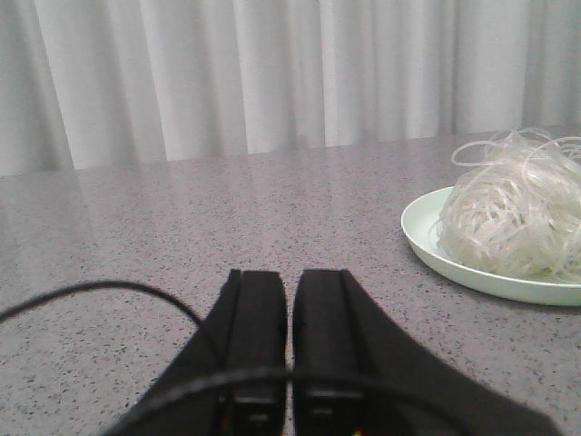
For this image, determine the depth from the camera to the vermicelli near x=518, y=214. About 27.1 cm
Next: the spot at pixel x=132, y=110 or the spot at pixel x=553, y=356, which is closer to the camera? The spot at pixel x=553, y=356
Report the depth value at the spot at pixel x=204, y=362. About 7.7 cm
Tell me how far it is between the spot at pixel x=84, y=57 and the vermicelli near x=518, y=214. About 63.3 cm
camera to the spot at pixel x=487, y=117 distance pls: About 69.6 cm
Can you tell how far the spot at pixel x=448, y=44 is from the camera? About 67.6 cm
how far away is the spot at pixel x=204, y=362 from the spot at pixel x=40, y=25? About 71.5 cm
